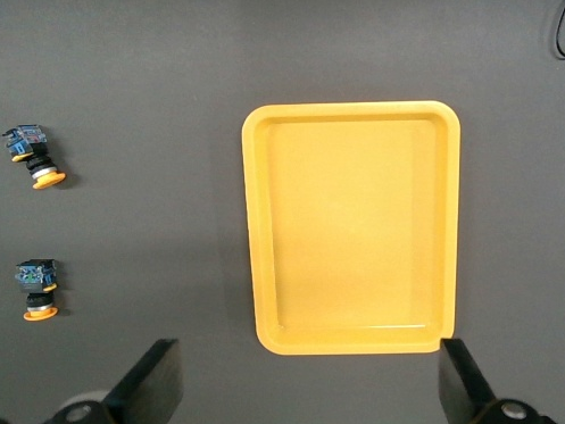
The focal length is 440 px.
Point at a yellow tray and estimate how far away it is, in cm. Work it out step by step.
Position in the image: (351, 183)
Endpoints: (349, 104), (356, 353)
Size in the image = sqrt((356 - 349)^2 + (353 - 104)^2) = 249 px
Actual size ≈ 33.1 cm
Depth = focal length * actual size / size in the image = 440 * 33.1 / 249 = 58.5 cm
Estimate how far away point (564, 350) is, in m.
0.61
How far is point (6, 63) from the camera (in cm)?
55.6
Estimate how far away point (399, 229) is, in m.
0.58
